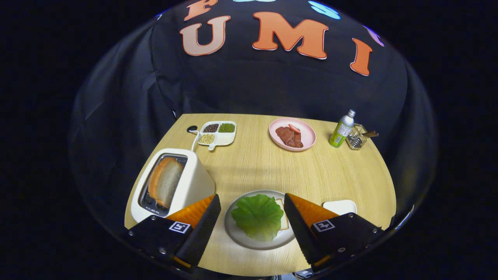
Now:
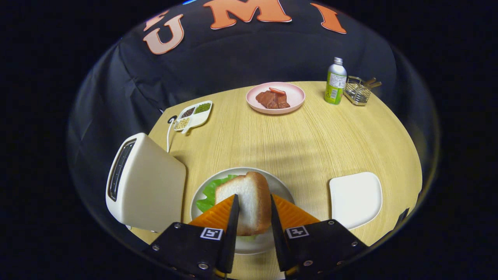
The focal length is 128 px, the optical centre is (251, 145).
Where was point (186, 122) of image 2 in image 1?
[211, 138]
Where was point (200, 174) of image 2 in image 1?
[228, 190]
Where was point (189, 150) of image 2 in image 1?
[215, 167]
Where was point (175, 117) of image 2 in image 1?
[195, 128]
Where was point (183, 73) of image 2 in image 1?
[209, 84]
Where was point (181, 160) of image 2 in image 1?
[210, 175]
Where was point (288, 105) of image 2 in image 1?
[301, 145]
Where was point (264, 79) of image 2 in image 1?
[282, 110]
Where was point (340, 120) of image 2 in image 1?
[337, 161]
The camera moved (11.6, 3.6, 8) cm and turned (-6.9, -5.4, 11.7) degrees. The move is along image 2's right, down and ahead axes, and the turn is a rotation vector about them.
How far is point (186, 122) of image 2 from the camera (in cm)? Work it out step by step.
In image 1: (211, 138)
Lens distortion: too large to triangulate
Estimated depth ~ 41.4 cm
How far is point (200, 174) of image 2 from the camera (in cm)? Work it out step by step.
In image 1: (228, 190)
Lens distortion: too large to triangulate
Estimated depth ~ 28.7 cm
